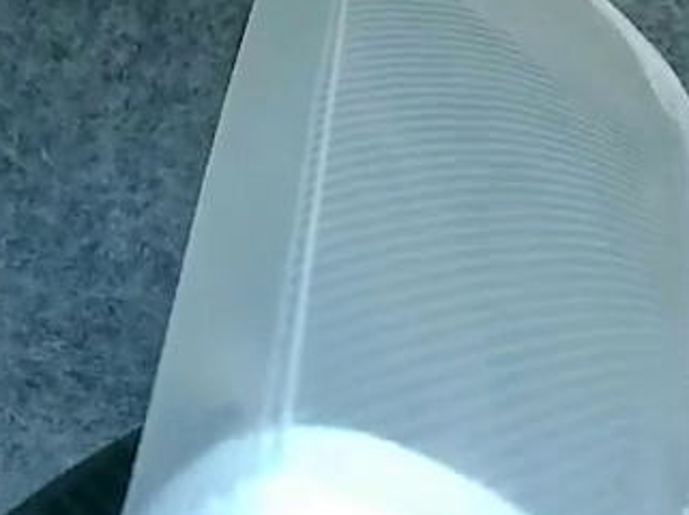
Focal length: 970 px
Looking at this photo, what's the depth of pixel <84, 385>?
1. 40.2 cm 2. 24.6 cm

2

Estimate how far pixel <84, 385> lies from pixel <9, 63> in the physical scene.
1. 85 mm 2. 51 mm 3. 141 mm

1

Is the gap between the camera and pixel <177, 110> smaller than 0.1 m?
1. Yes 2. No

2

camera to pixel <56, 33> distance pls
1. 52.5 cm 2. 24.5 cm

2

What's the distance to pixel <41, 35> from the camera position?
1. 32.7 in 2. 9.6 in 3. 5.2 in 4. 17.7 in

2

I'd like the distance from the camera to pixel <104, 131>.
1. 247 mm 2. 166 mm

1

